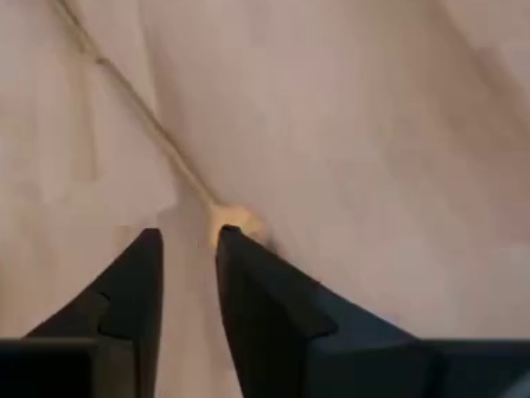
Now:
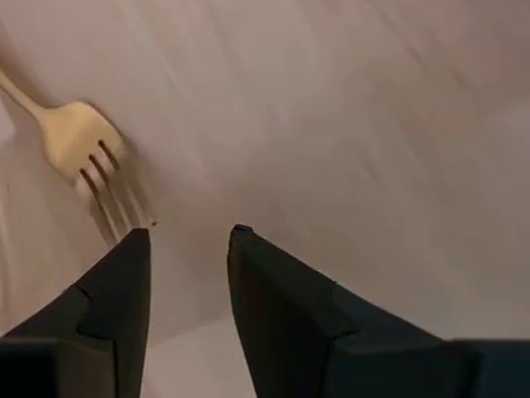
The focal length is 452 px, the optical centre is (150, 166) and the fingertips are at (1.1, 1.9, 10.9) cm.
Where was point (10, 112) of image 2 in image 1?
[178, 191]
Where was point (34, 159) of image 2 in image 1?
[187, 225]
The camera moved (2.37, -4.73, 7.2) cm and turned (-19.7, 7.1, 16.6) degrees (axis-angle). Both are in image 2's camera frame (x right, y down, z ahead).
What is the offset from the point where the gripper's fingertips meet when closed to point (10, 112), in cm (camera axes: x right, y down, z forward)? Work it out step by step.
Same point in image 1: (178, 191)
Lens distortion: small
Corrected for the turn = (178, 191) rotated by (19.7, -7.1, -16.6) degrees = (105, 33)
Parallax in x = 105 − 10 = 95 px
Pixels from centre = 105 − 150 = -45 px
Depth = (focal length × move right − pixels from centre × move ahead) / parallax = (452 × 2.37 − (-45) × 7.2) / 95 = (1071.24 − (-324)) / 95 = 1395.24 / 95 = 14.7 cm
Right of the camera = (x − centre x) × depth / focal length = (10 − 150) × 14.7 / 452 = -4.6 cm
Down from the camera = (y − centre y) × depth / focal length = (112 − 166) × 14.7 / 452 = -1.8 cm
Offset = (right, down, depth) − fingertips = (-4.6, -1.8, 14.7) − (1.1, 1.9, 10.9) = (-5.7, -3.7, 3.8) cm
Between the fingers? no
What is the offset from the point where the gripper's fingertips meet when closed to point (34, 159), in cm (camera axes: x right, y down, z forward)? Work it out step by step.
Same point in image 1: (187, 225)
Lens distortion: small
Corrected for the turn = (187, 225) rotated by (19.7, -7.1, -16.6) degrees = (124, 65)
Parallax in y = 65 − 159 = -94 px
Pixels from centre = 65 − 166 = -101 px
Depth = (focal length × move down − pixels from centre × move ahead) / parallax = (452 × (-4.73) − (-101) × 7.2) / (-94) = (-2137.96 − (-727.2)) / (-94) = -1410.76 / (-94) = 15.0 cm
Right of the camera = (x − centre x) × depth / focal length = (34 − 150) × 15.0 / 452 = -3.8 cm
Down from the camera = (y − centre y) × depth / focal length = (159 − 166) × 15.0 / 452 = -0.2 cm
Offset = (right, down, depth) − fingertips = (-3.8, -0.2, 15.0) − (1.1, 1.9, 10.9) = (-4.9, -2.1, 4.1) cm
Between the fingers? no
